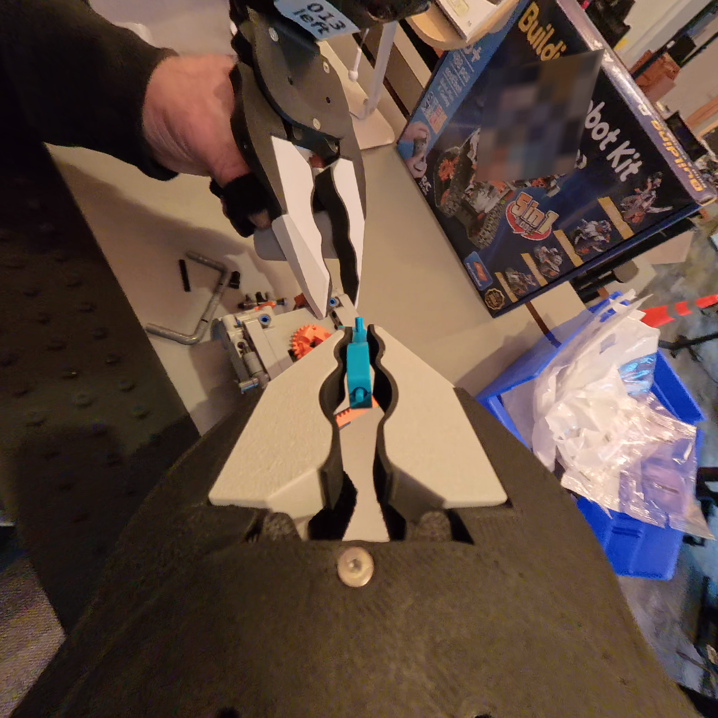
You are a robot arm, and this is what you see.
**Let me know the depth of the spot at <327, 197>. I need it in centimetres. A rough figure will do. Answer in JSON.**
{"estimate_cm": 21}

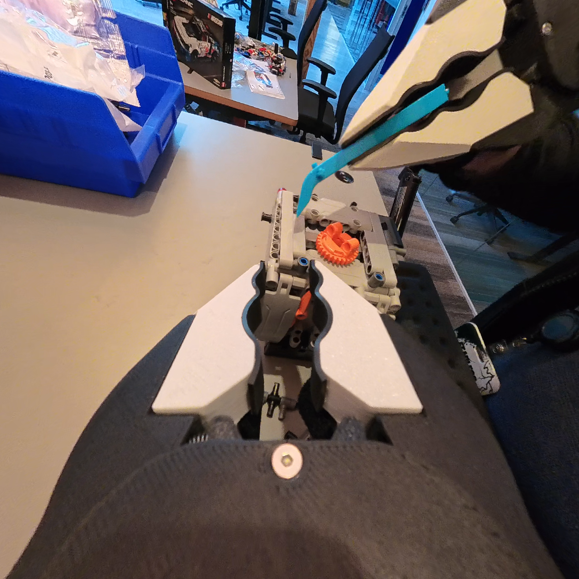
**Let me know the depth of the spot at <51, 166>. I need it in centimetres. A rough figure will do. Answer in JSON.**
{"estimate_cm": 24}

